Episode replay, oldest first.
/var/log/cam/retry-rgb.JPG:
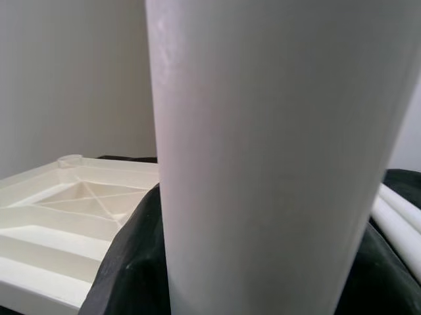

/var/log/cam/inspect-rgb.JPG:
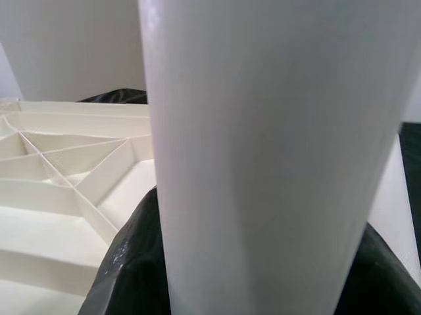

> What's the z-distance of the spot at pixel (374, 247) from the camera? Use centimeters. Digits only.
6.2
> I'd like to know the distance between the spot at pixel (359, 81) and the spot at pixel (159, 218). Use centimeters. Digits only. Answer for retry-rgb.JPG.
5.2
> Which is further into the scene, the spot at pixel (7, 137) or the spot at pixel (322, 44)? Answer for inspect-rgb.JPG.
spot at pixel (7, 137)
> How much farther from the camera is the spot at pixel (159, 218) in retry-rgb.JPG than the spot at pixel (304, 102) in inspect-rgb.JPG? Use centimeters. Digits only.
2.2
